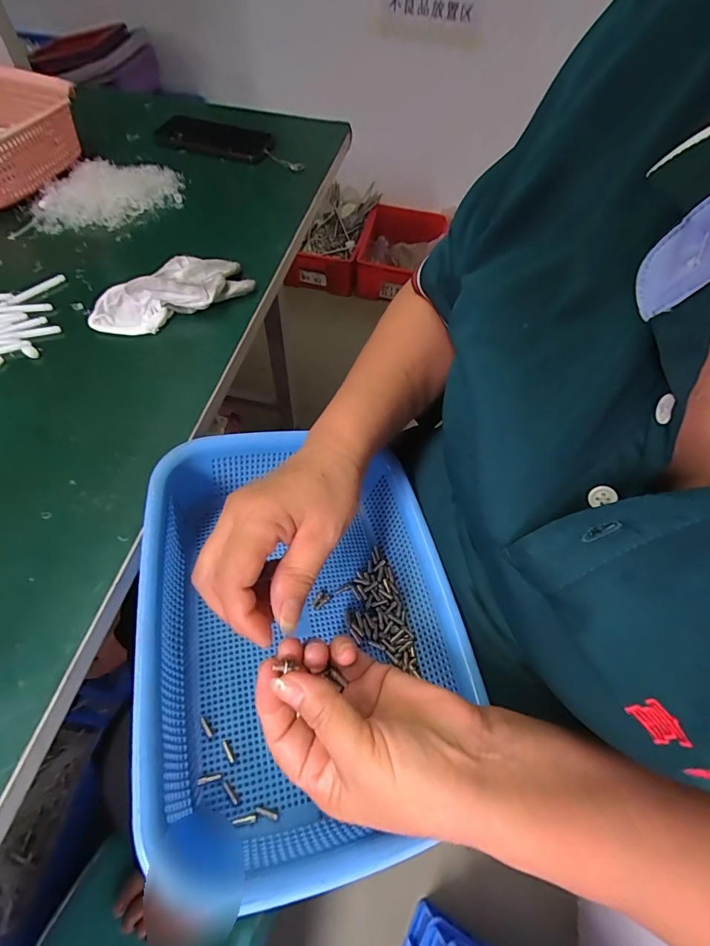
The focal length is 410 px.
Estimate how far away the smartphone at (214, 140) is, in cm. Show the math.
Edge pixels: (157, 128), (271, 151)
True size across the view: about 16.4 cm
Apparent size = sqrt((271 - 157)^2 + (151 - 128)^2) = 116 px
Depth = focal length * true size / apparent size = 410 * 16.4 / 116 = 58.0 cm
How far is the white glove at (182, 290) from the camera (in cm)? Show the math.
Edge pixels: (88, 326), (238, 263)
True size across the view: about 16.2 cm
Apparent size = sqrt((238 - 88)^2 + (326 - 263)^2) = 163 px
Depth = focal length * true size / apparent size = 410 * 16.2 / 163 = 40.7 cm
